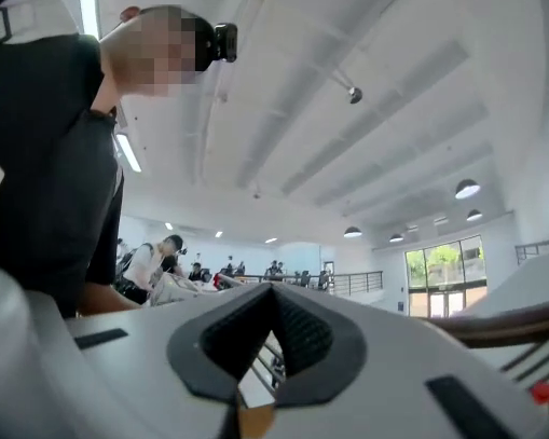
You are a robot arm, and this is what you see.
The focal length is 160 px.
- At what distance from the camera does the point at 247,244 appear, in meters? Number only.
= 4.95
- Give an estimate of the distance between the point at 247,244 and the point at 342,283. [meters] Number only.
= 3.57
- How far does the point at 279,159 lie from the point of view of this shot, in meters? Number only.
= 3.58
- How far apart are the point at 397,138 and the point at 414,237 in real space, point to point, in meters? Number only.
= 4.25
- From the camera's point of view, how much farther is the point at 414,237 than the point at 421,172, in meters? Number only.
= 1.60
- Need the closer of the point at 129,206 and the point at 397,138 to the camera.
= point at 397,138
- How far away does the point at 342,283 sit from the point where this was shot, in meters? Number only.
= 5.34
